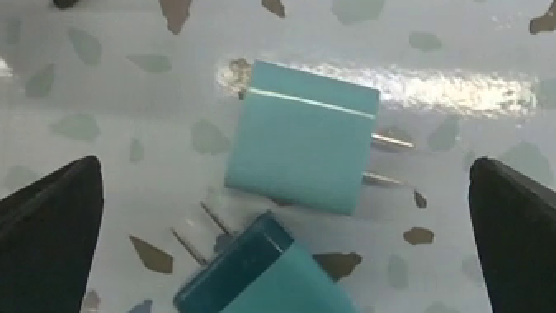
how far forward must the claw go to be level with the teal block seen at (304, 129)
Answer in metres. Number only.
0.039
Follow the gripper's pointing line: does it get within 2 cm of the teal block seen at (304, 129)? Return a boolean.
False
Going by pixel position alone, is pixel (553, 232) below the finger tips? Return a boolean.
True
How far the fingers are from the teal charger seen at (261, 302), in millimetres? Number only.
65
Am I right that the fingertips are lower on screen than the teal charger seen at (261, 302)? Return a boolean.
False
